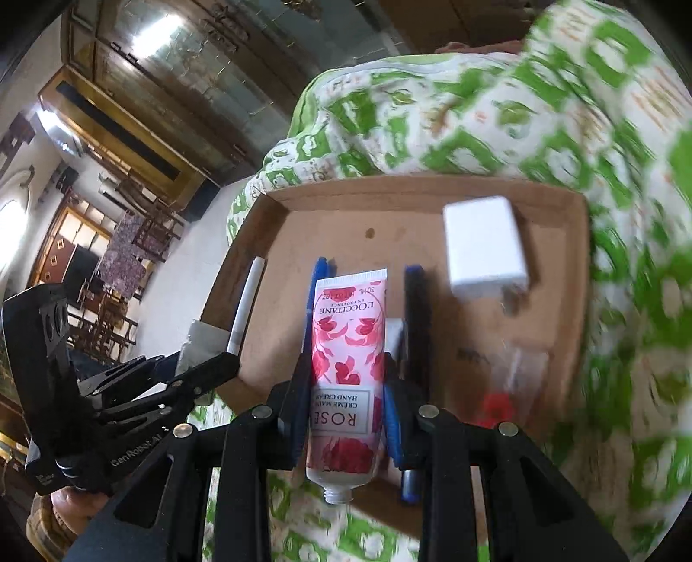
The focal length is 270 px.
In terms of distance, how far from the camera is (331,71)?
183 millimetres

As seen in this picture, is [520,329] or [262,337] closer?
[520,329]

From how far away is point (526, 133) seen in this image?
0.328ft

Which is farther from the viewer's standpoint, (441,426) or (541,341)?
(541,341)

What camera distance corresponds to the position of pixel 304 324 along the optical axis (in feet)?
0.722

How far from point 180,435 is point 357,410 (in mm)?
64

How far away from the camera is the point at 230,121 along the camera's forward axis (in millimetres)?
1408

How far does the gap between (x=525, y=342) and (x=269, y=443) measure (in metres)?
0.138

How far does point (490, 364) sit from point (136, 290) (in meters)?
3.822

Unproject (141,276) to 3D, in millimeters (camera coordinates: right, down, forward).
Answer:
(-2642, -184, 2698)

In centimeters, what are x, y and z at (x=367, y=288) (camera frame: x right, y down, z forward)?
(1.0, -0.1, 12.4)

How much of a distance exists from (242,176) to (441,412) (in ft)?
7.977

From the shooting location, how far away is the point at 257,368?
0.766 feet

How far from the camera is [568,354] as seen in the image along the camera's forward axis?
0.345 ft

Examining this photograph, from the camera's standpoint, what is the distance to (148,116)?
148.1 centimetres

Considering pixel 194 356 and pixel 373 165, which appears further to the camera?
pixel 373 165

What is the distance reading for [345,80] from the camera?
16.6 centimetres
